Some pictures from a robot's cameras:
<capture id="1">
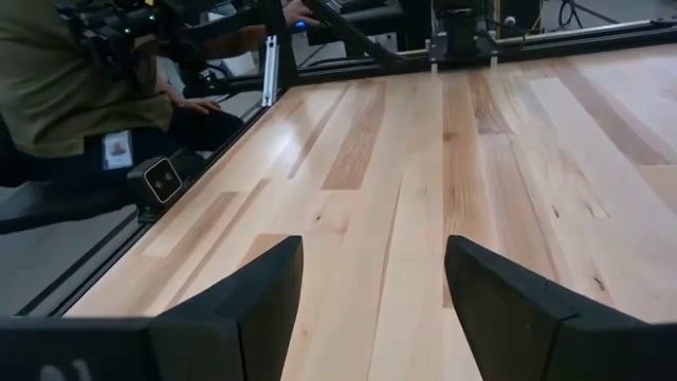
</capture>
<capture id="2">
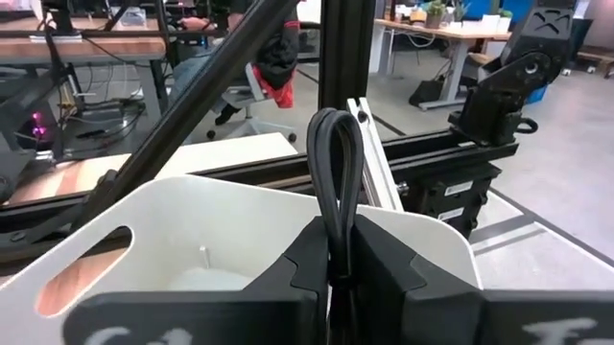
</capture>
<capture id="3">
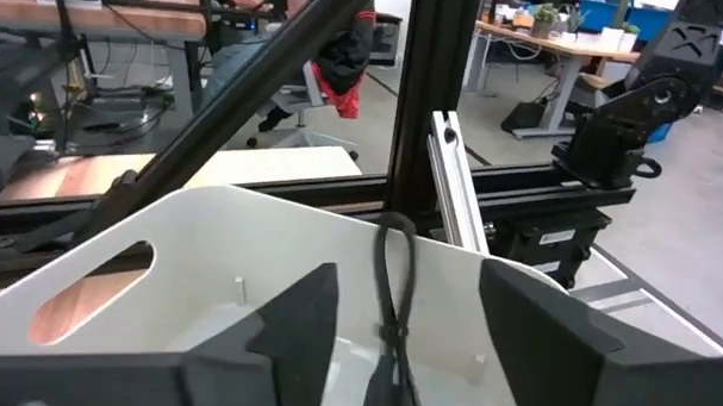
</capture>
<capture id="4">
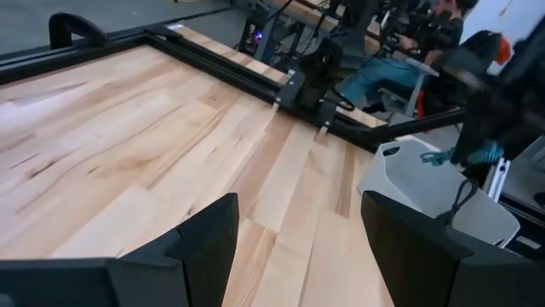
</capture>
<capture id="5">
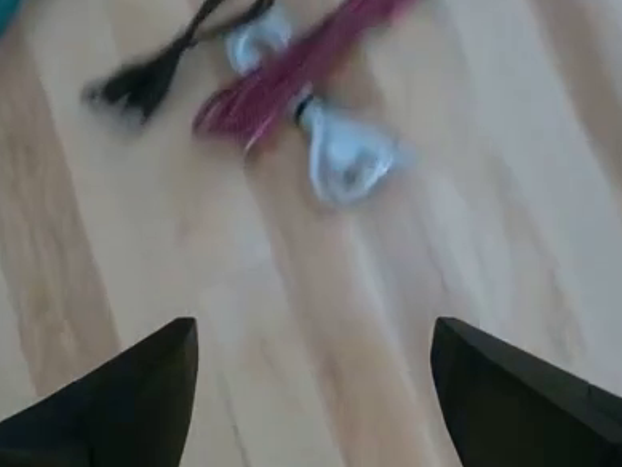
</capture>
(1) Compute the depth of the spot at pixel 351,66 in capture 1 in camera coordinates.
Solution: It's about 75.5cm away.
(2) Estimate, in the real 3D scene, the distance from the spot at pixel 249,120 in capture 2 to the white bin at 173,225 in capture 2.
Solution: Approximately 215.9cm.
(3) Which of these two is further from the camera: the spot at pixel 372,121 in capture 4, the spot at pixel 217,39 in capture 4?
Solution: The spot at pixel 217,39 in capture 4, I'd say.
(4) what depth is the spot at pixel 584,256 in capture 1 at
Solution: The spot at pixel 584,256 in capture 1 sits about 25.2cm away.
